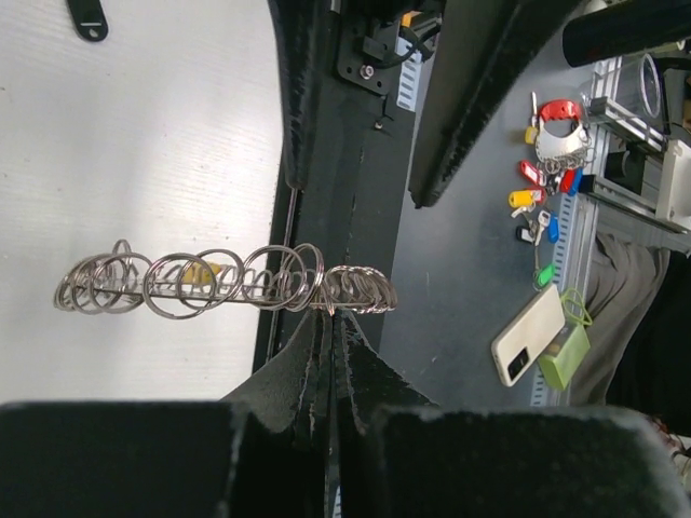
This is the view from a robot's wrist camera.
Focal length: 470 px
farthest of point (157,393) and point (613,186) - Point (613,186)
